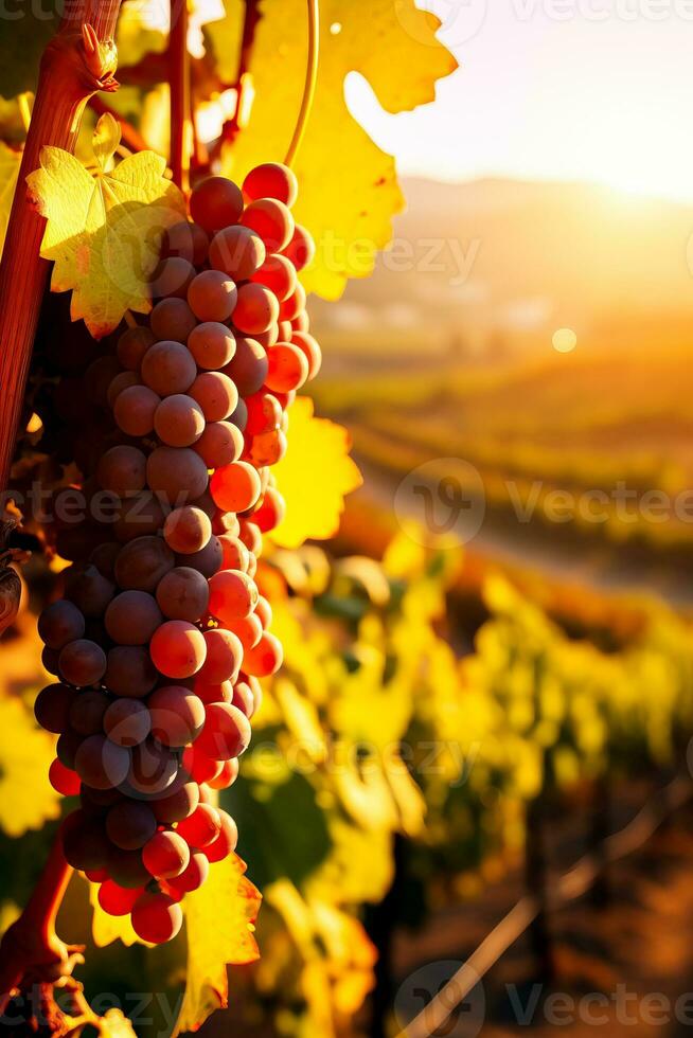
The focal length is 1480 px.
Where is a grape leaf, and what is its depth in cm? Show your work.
Position in the image: (103, 227)
Opposite edges: (103, 117), (107, 333)
Apparent size = sqrt((107 - 103)^2 + (333 - 117)^2) = 216 px
True size: about 6.3 cm
Depth = focal length * true size / apparent size = 1480 * 6.3 / 216 = 43.2 cm
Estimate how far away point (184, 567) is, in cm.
43.6
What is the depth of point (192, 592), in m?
0.43
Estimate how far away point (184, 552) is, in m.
0.43
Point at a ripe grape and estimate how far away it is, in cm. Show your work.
Position in the image: (85, 840)
Opposite edges: (77, 808), (91, 868)
Apparent size = sqrt((91 - 77)^2 + (868 - 808)^2) = 62 px
True size: about 1.8 cm
Depth = focal length * true size / apparent size = 1480 * 1.8 / 62 = 43.0 cm
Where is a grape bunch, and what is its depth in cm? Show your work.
Position in the image: (178, 550)
Opposite edges: (120, 910), (258, 168)
Apparent size = sqrt((258 - 120)^2 + (910 - 168)^2) = 755 px
True size: about 22.3 cm
Depth = focal length * true size / apparent size = 1480 * 22.3 / 755 = 43.7 cm
